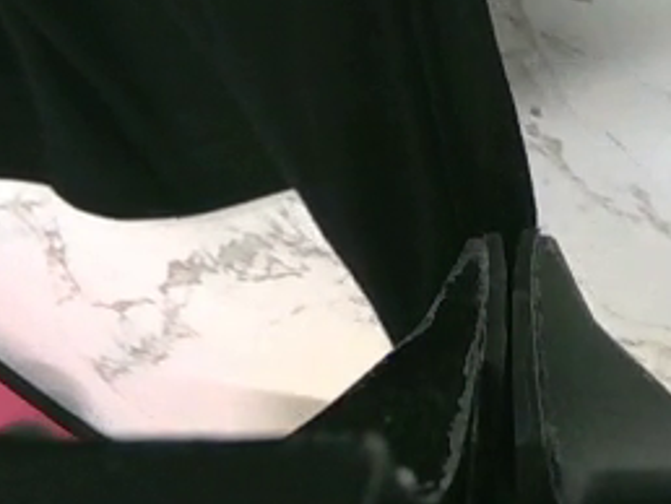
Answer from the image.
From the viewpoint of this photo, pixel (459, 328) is 11 cm away.
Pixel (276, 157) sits 27 cm from the camera.
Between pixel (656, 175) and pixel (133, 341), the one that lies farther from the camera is pixel (133, 341).
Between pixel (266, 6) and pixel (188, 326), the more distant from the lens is pixel (188, 326).
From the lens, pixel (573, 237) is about 26 cm away.
